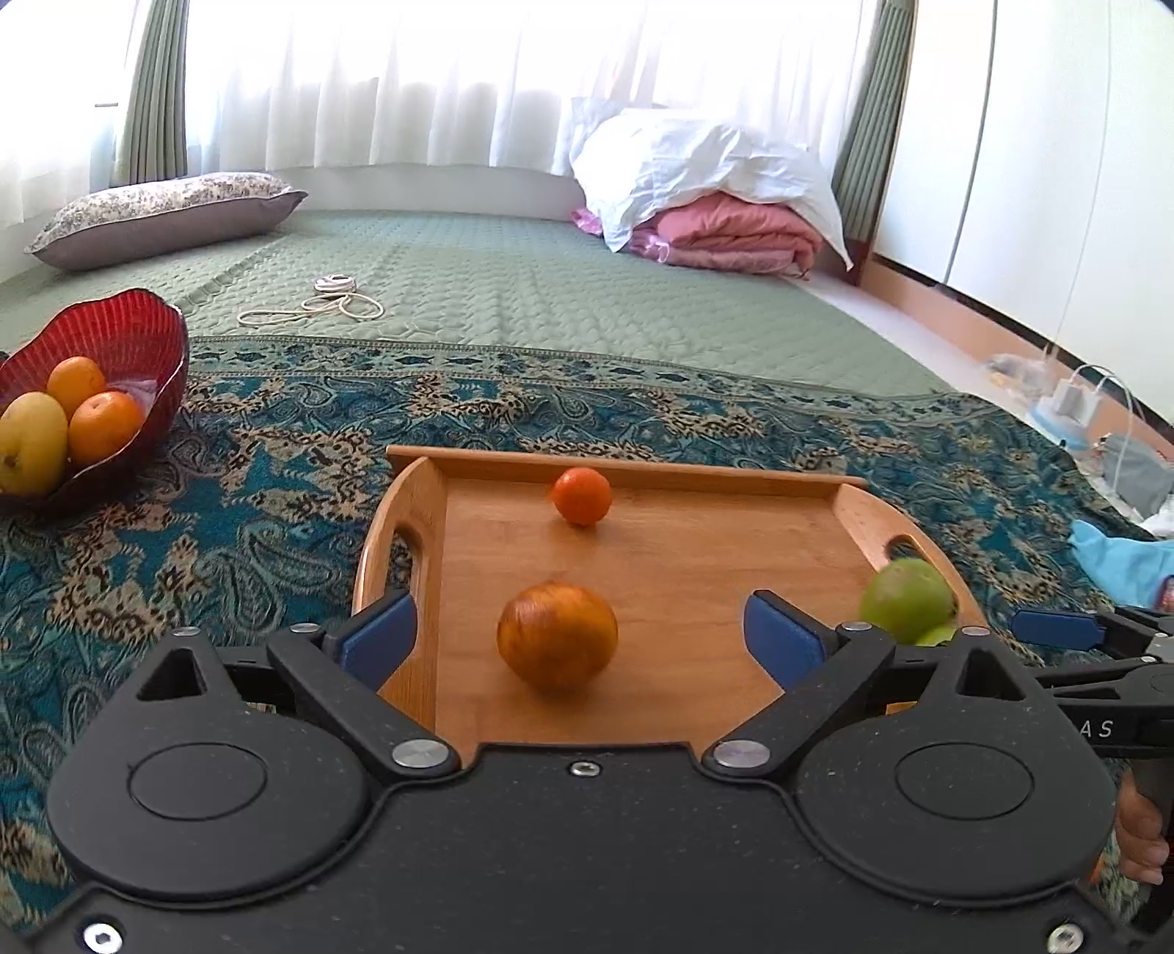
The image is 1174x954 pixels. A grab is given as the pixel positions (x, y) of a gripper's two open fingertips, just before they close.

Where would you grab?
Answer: [[519, 511], [635, 503]]

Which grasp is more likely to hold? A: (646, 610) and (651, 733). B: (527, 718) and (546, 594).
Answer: B

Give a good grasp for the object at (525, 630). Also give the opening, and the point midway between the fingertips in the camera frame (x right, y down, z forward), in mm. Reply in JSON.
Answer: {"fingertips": [[473, 618], [644, 668]], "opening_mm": 82, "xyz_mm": [-12, 82, 238]}

